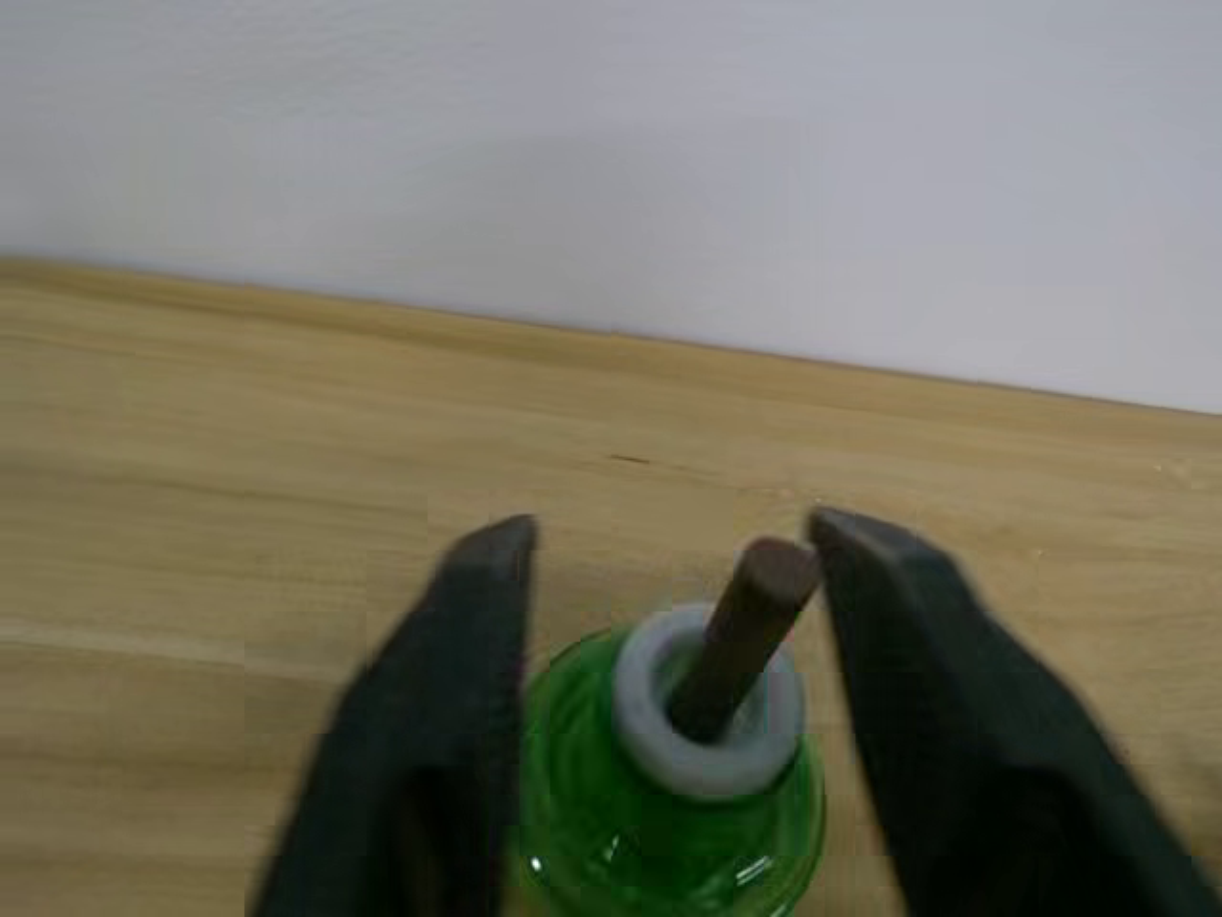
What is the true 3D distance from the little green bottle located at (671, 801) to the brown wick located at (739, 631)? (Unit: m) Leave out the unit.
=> 0.020
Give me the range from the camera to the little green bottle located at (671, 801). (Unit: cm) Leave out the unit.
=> 8.0
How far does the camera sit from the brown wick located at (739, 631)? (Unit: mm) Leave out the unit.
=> 84
